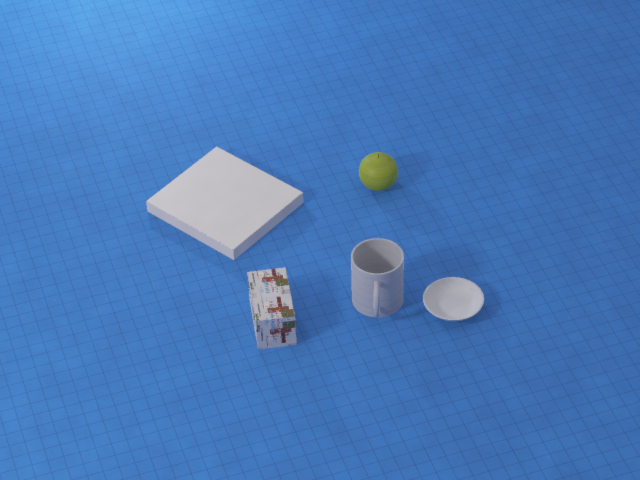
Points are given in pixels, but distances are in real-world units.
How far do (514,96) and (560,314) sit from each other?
59.8 cm

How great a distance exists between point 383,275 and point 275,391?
270 millimetres

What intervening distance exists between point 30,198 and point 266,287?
1.820ft

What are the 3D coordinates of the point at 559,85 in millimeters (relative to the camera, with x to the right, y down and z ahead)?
(468, -302, 3869)

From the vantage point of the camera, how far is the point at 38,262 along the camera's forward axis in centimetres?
354.4

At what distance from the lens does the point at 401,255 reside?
11.123ft

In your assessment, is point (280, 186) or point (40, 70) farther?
point (40, 70)

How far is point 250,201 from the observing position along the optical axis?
360.8cm

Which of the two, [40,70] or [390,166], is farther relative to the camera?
[40,70]

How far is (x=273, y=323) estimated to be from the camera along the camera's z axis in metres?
3.333

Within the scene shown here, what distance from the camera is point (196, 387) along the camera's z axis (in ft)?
10.866

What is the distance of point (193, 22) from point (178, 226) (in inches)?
24.51

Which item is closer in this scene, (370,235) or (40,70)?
(370,235)

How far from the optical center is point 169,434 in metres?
3.237

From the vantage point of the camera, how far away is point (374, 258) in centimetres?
344.3

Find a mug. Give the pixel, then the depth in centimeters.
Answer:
(377,277), 335.4 centimeters

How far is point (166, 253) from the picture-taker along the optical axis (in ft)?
11.653

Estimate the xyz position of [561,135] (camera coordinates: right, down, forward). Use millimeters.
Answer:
(459, -198, 3759)
